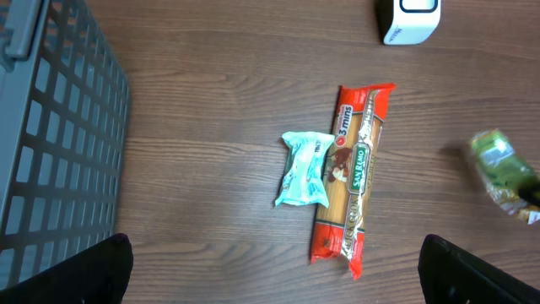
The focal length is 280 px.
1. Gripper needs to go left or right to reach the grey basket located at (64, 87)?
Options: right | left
left
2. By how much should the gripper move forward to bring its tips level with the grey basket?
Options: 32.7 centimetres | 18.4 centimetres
18.4 centimetres
